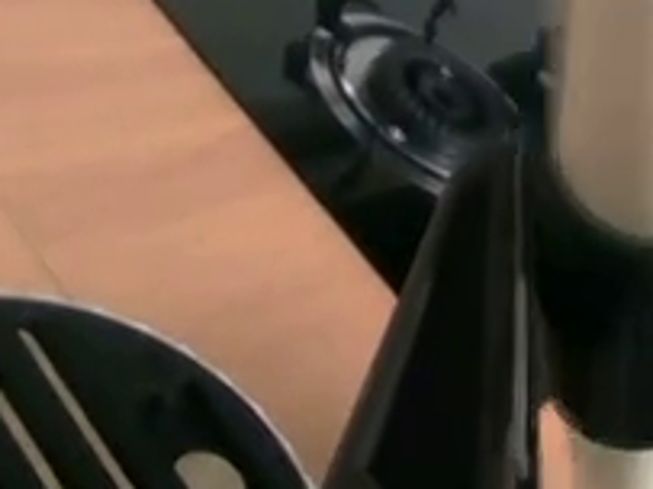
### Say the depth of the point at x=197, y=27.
67 cm

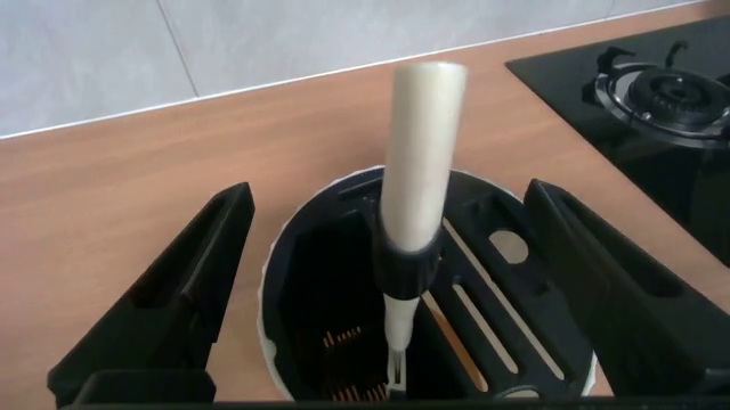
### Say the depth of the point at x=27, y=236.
39 cm

